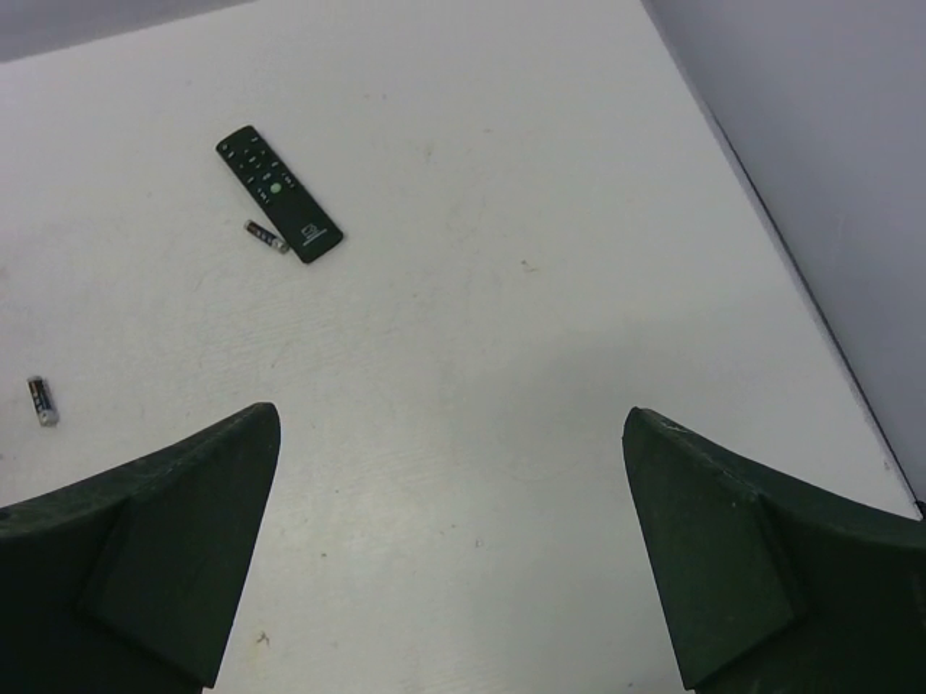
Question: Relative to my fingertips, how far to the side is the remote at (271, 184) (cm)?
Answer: 15.3 centimetres to the left.

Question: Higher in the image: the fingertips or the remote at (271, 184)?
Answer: The remote at (271, 184) is higher in the image.

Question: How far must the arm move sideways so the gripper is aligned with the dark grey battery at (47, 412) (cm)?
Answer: Probably 30.3 centimetres to the left.

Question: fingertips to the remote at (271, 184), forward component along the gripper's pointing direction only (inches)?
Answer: 12.7 inches from the fingertips.

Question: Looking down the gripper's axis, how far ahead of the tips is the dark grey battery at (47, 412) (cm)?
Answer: About 14.9 centimetres.

